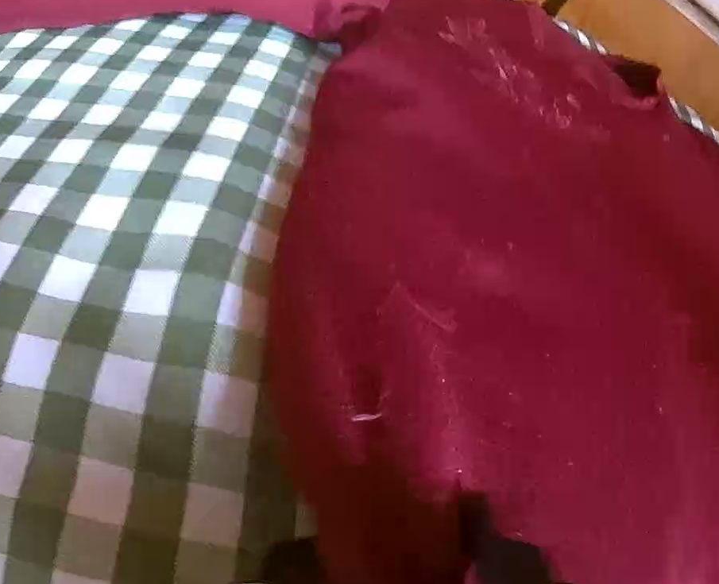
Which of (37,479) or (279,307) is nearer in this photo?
(37,479)

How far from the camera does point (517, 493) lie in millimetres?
122

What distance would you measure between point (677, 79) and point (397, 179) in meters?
0.535

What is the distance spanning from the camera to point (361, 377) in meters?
0.126

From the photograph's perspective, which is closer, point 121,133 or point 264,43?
point 121,133

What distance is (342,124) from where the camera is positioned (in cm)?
19.6

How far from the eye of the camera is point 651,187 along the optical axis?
26.3 cm

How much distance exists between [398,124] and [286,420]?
137mm

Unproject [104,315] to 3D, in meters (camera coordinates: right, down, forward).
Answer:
(-0.073, 0.004, 0.128)

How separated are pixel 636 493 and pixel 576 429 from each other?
33mm

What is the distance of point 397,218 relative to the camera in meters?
0.169

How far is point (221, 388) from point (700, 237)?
0.296m

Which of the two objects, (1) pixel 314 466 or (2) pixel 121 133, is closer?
(1) pixel 314 466

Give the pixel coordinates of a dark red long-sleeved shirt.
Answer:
(535, 300)

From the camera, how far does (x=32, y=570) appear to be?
8.2 cm

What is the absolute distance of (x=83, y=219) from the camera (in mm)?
145

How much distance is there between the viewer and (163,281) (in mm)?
141

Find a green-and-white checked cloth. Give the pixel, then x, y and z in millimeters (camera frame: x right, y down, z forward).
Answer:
(9, 300), at (-105, -3, 120)

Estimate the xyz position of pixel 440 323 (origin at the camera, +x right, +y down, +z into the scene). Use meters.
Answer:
(0.024, 0.009, 0.145)
